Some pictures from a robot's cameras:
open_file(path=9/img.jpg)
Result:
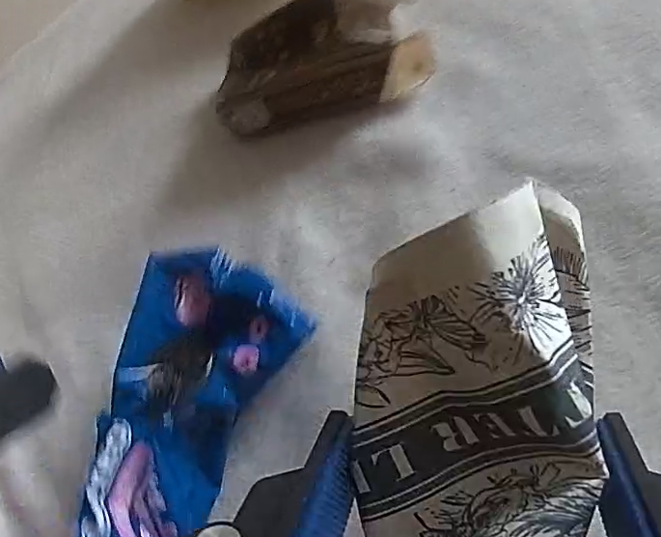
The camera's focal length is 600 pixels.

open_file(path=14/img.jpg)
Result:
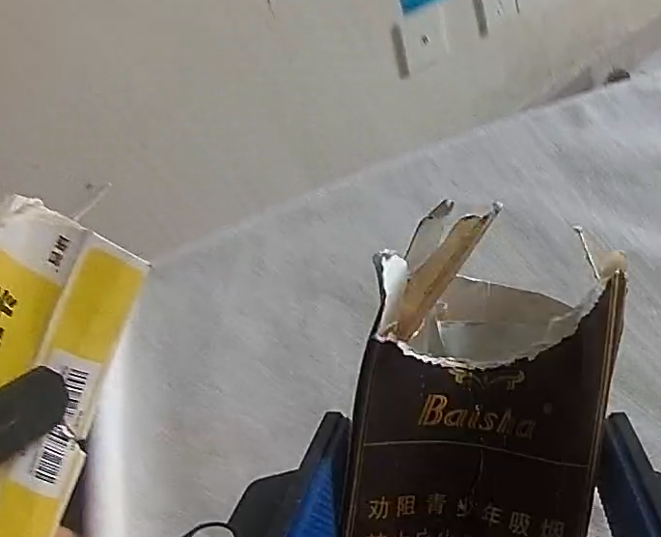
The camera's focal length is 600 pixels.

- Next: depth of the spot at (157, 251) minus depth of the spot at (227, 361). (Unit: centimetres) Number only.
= 36.5
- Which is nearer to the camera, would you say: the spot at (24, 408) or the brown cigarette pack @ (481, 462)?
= brown cigarette pack @ (481, 462)
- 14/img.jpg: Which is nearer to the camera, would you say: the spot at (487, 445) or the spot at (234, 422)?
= spot at (487, 445)
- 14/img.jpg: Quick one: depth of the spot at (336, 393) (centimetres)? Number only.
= 33.2
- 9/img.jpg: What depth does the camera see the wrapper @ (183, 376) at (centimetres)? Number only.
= 17.6
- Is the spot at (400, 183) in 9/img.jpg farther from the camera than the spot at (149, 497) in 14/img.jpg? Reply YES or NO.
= NO
